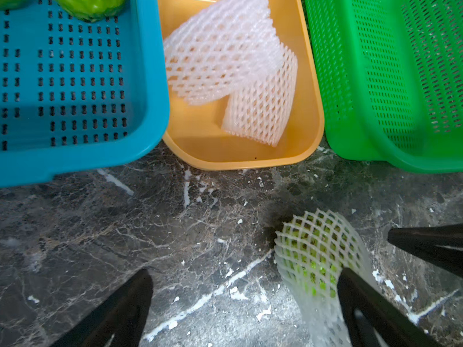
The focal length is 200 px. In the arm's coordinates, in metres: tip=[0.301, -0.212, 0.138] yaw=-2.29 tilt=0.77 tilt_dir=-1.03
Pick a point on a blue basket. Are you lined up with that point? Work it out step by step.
Blue basket: at (69, 90)
Spot straight below the gripper: (210, 248)
Gap right in the picture ≈ -0.152 m
Gap up in the picture ≈ 0.148 m
Picture right, in the arm's axes = (cos(yaw), sin(yaw)) = (cos(-2.29), sin(-2.29)) = (-0.659, -0.752)
Picture up, in the arm's axes = (-sin(yaw), cos(yaw)) = (0.752, -0.659)
Move = gap right × picture right + gap up × picture up = -0.152 × (-0.659, -0.752) + 0.148 × (0.752, -0.659) = (0.211, 0.017) m
Target = tip + move = (0.301, -0.212) + (0.211, 0.017) = (0.512, -0.195) m
Distance to move = √(0.211² + 0.017²) = 0.212 m
Lined up (within 0.02 m)? 0.212 ≥ 0.02, so no
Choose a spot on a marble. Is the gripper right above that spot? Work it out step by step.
Marble: at (63, 236)
Spot straight below the gripper: (210, 248)
Gap right in the picture ≈ -0.134 m
Gap up in the picture ≈ 0.014 m
Picture right, in the arm's axes = (cos(yaw), sin(yaw)) = (cos(-2.29), sin(-2.29)) = (-0.659, -0.752)
Picture up, in the arm's axes = (-sin(yaw), cos(yaw)) = (0.752, -0.659)
Move = gap right × picture right + gap up × picture up = -0.134 × (-0.659, -0.752) + 0.014 × (0.752, -0.659) = (0.099, 0.092) m
Target = tip + move = (0.301, -0.212) + (0.099, 0.092) = (0.400, -0.120) m
Distance to move = √(0.099² + 0.092²) = 0.135 m
Lined up (within 0.02 m)? 0.135 ≥ 0.02, so no
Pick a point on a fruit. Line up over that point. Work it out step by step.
Fruit: at (90, 11)
Spot straight below the gripper: (210, 248)
Gap right in the picture ≈ -0.134 m
Gap up in the picture ≈ 0.219 m
Picture right, in the arm's axes = (cos(yaw), sin(yaw)) = (cos(-2.29), sin(-2.29)) = (-0.659, -0.752)
Picture up, in the arm's axes = (-sin(yaw), cos(yaw)) = (0.752, -0.659)
Move = gap right × picture right + gap up × picture up = -0.134 × (-0.659, -0.752) + 0.219 × (0.752, -0.659) = (0.253, -0.044) m
Target = tip + move = (0.301, -0.212) + (0.253, -0.044) = (0.554, -0.256) m
Distance to move = √(0.253² + (-0.044)²) = 0.257 m
Already lined up (within 0.02 m)? 0.257 ≥ 0.02, so no
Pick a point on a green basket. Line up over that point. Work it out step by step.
Green basket: at (424, 107)
Spot straight below the gripper: (210, 248)
Gap right in the picture ≈ 0.349 m
Gap up in the picture ≈ 0.202 m
Picture right, in the arm's axes = (cos(yaw), sin(yaw)) = (cos(-2.29), sin(-2.29)) = (-0.659, -0.752)
Picture up, in the arm's axes = (-sin(yaw), cos(yaw)) = (0.752, -0.659)
Move = gap right × picture right + gap up × picture up = 0.349 × (-0.659, -0.752) + 0.202 × (0.752, -0.659) = (-0.078, -0.396) m
Target = tip + move = (0.301, -0.212) + (-0.078, -0.396) = (0.223, -0.608) m
Distance to move = √((-0.078)² + (-0.396)²) = 0.404 m
Already lined up (within 0.02 m)? 0.404 ≥ 0.02, so no
